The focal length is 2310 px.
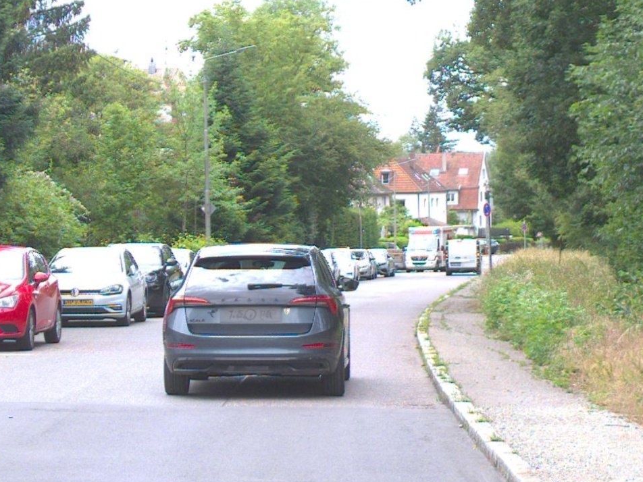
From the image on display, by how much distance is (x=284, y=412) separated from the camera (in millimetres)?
19965

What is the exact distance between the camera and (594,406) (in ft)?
64.4

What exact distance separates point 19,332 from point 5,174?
11919 millimetres

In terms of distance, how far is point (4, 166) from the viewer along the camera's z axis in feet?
139

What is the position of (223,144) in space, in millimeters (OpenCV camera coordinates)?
(-3335, -3283, 79239)

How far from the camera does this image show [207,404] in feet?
68.9

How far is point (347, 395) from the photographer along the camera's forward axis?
21.4m

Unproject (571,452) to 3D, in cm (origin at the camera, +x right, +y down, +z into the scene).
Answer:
(165, 139, 1542)

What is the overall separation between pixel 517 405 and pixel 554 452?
4.11 metres

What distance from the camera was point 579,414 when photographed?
1888 centimetres

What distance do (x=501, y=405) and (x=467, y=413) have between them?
67cm

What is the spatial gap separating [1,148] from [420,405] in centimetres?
1736

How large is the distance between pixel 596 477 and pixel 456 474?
144 centimetres

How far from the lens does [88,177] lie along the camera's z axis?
5884 cm

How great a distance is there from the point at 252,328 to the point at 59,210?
3045 centimetres

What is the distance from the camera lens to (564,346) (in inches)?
1053

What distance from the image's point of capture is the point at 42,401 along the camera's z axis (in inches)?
838

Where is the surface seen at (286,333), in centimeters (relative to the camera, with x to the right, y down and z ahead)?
(-32, 84, 2101)
